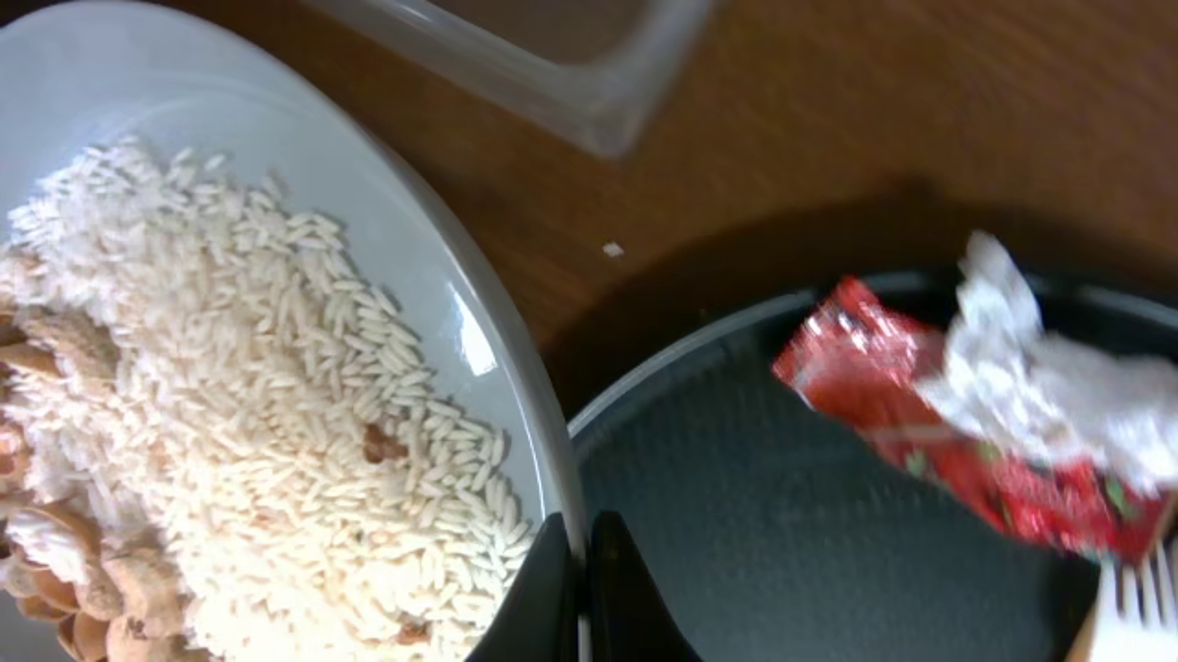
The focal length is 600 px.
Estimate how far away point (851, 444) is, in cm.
21.6
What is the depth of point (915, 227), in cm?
21.6
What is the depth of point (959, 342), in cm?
18.9
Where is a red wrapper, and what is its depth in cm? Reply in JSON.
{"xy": [853, 361], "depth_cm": 20.3}
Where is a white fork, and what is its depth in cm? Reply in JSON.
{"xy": [1134, 613], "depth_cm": 19.3}
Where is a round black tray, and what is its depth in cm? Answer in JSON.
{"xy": [823, 561], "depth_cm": 21.7}
